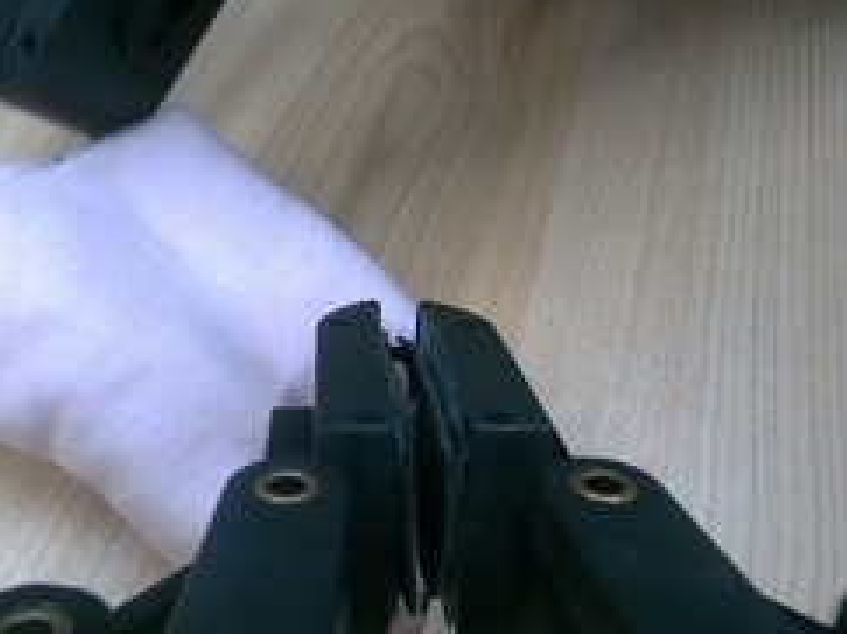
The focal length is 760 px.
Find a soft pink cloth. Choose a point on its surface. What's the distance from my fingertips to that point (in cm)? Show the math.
Where the fingertips would meet: pixel (411, 395), depth: about 11.2 cm
Soft pink cloth: pixel (78, 302), depth: about 10.0 cm
Ahead = object depth - fingertip depth = 10.0 - 11.2 = -1.2 cm
Right of the fingertips: about -4.5 cm
Down from the fingertips: about -1.2 cm
Straight-line distance = sqrt(ahead^2 + right^2 + down^2) = sqrt((-1.2)^2 + (-4.5)^2 + (-1.2)^2) = 4.8 cm
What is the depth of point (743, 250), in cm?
14.4
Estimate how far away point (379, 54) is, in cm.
17.5
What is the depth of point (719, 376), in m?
0.130
